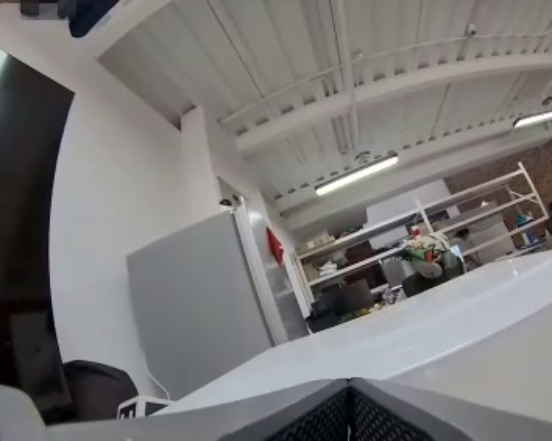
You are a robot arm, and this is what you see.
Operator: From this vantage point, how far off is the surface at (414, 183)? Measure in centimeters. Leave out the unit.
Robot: 354.0
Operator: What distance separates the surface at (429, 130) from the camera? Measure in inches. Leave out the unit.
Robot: 118.1
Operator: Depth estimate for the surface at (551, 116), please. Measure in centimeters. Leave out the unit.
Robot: 199.2
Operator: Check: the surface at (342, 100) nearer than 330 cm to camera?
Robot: Yes.
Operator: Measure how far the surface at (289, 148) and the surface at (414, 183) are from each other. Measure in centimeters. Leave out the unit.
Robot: 225.2
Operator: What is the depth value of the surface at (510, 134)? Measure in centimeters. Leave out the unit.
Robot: 291.2
